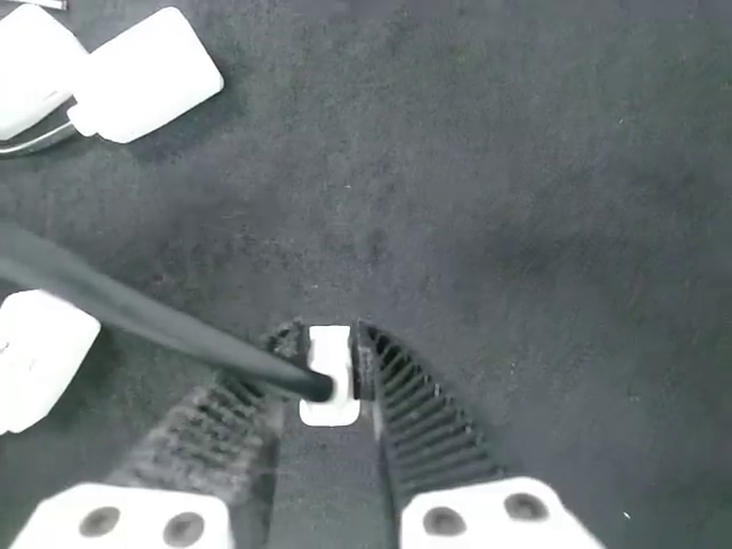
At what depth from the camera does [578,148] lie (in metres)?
0.211

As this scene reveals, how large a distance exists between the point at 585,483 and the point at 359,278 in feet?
0.413

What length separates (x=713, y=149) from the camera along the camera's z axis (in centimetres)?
21.1

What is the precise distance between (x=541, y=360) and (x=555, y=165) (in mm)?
80

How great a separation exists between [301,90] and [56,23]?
98 millimetres

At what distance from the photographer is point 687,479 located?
0.214 m

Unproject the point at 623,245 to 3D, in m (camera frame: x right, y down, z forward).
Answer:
(0.102, -0.012, 0.212)

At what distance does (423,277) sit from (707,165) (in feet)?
0.409

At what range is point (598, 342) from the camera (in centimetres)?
21.3

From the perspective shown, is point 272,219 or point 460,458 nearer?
point 460,458

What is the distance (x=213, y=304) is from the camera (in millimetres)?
211

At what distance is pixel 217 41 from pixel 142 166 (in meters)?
0.059

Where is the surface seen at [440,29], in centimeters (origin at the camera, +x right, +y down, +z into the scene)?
(2.6, -10.0, 21.0)

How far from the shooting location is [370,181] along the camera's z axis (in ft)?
0.692

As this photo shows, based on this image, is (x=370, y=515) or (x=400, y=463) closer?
(x=400, y=463)

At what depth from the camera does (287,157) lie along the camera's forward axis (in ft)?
0.691

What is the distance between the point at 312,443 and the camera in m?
0.212

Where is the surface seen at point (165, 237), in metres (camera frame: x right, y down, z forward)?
(-0.086, -0.015, 0.211)

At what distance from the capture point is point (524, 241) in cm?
21.2
